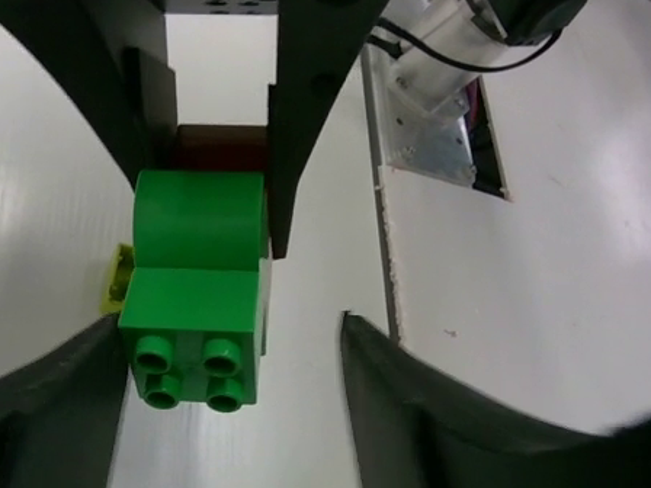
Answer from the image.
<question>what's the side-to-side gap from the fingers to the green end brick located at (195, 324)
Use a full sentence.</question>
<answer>To be in line with the green end brick located at (195, 324), the fingertips should slide 0.3 inches to the left.</answer>
